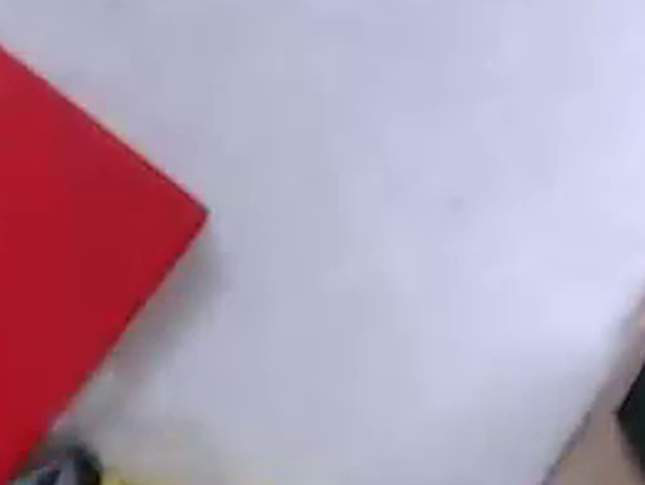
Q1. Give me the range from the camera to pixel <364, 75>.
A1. Estimated at 11.6 centimeters.

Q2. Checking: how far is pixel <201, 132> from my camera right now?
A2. Pixel <201, 132> sits about 11.4 centimeters away.

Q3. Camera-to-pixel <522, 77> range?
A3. Looks like 11.9 centimeters.

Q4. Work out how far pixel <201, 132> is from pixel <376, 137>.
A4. Best guess: 1.8 centimeters.

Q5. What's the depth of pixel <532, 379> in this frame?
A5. Pixel <532, 379> sits about 12.1 centimeters away.

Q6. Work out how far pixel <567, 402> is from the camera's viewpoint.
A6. Roughly 12.2 centimeters from the viewpoint.

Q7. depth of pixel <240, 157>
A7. I'd estimate 11.5 centimeters.

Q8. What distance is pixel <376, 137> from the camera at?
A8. Looks like 11.7 centimeters.

